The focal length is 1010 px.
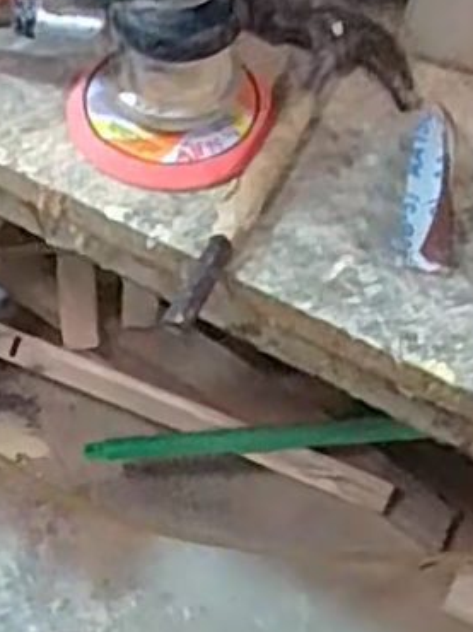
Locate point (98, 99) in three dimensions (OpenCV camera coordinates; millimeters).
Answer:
(-79, -120, 592)

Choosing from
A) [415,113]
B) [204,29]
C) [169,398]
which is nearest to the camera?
[204,29]

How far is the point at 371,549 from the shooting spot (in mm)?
1337

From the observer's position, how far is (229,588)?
4.248ft

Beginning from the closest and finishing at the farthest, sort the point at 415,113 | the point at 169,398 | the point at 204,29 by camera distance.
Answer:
the point at 204,29 → the point at 415,113 → the point at 169,398

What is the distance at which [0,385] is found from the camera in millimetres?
1427

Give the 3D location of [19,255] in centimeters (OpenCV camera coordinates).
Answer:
(-28.7, -7.9, 134.7)

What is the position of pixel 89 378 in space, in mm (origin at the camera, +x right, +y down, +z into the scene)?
(-193, 81, 1323)

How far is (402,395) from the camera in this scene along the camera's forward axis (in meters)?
0.547

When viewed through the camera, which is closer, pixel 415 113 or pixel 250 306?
pixel 250 306

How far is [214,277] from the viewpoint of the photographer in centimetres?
53.1

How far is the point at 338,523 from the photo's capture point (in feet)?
4.468

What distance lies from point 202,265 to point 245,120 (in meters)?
0.101

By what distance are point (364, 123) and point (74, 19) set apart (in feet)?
0.590

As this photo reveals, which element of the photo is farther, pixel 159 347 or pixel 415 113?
pixel 159 347

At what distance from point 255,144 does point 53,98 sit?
0.129m

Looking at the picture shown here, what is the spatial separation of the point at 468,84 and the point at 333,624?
0.828 metres

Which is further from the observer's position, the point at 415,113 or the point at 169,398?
the point at 169,398

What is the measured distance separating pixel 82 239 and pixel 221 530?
2.788 feet

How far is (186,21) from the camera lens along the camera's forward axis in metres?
0.532

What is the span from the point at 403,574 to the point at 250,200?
2.874 feet

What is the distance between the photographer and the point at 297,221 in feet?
1.880

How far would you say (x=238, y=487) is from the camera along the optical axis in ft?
4.632
